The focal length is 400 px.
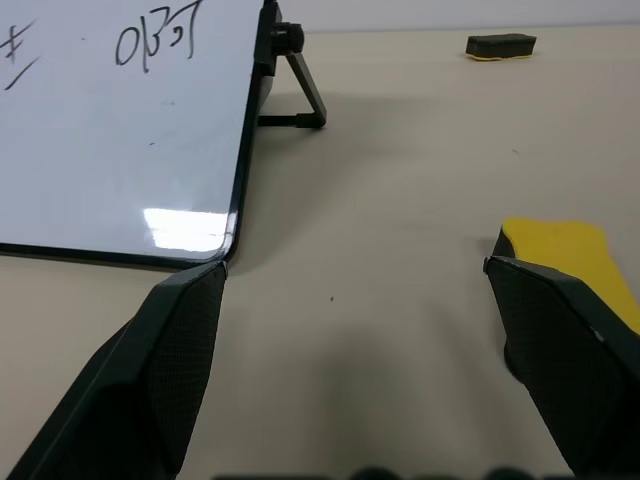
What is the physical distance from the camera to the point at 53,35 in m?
0.235

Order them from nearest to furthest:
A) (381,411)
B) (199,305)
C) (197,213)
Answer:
1. (199,305)
2. (381,411)
3. (197,213)

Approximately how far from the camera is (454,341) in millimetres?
147

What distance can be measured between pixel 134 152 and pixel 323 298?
0.127 meters

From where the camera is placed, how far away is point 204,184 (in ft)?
0.636

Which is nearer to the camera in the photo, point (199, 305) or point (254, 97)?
point (199, 305)

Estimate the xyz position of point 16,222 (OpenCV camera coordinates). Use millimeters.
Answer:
(-159, -9, 209)

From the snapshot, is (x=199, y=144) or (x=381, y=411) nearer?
(x=381, y=411)

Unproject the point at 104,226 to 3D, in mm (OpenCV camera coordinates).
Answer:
(-106, -7, 198)

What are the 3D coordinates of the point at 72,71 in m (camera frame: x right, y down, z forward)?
(-0.141, -0.098, 0.228)

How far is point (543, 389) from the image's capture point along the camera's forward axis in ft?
0.256

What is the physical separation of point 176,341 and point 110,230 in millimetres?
151

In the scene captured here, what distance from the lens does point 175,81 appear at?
21.3cm

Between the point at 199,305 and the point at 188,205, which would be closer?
the point at 199,305

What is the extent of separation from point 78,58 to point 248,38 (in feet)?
0.343

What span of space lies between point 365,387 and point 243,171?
0.114m

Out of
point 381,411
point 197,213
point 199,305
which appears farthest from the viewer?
point 197,213

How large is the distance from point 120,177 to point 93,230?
0.100 ft

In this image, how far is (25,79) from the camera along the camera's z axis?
232mm

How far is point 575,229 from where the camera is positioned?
0.527 feet

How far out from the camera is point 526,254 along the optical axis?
0.494 ft

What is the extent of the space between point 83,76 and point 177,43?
2.34 inches

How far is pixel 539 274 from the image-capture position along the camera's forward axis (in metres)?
0.080
